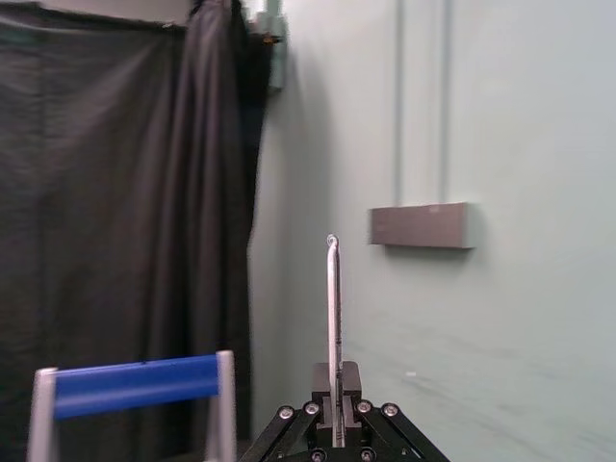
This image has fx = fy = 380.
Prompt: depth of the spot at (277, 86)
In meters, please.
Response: 1.417

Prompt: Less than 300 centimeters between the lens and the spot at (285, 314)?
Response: yes

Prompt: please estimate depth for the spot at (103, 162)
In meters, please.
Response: 1.217

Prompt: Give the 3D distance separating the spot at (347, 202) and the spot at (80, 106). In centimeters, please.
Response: 91.3

